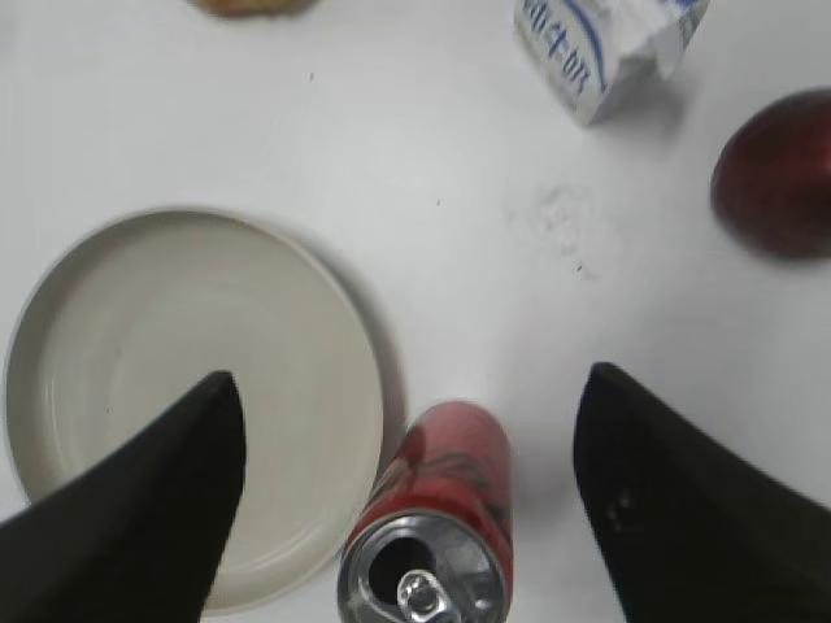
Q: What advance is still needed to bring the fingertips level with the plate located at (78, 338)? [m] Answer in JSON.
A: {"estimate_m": 0.214}
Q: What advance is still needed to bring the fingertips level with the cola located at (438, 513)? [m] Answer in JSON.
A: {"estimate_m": 0.045}
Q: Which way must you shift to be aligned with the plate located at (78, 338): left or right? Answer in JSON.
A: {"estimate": "left"}
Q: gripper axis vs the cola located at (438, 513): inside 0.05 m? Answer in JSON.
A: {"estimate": false}
